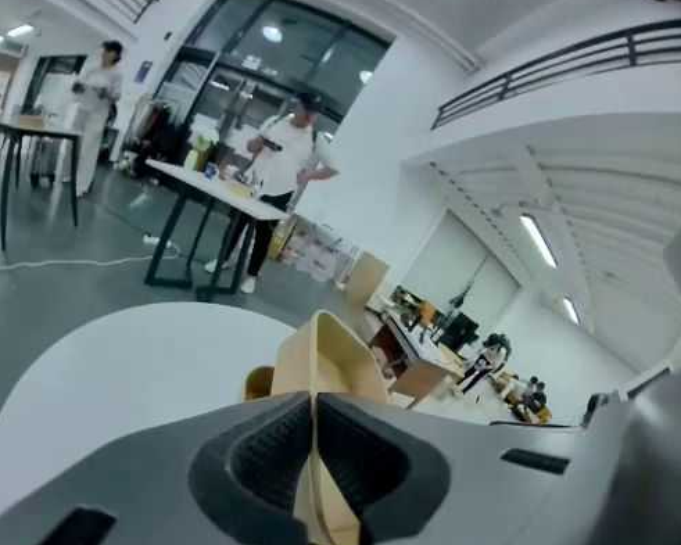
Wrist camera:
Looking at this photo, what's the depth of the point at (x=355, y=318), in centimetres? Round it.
About 277 cm
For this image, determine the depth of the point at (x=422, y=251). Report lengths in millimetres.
About 3993 mm
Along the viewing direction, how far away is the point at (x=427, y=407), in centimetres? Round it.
About 209 cm
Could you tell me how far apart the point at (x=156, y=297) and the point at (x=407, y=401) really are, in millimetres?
About 2278 mm
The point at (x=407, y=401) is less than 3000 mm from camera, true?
Yes
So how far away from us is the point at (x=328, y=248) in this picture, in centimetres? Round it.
About 311 cm
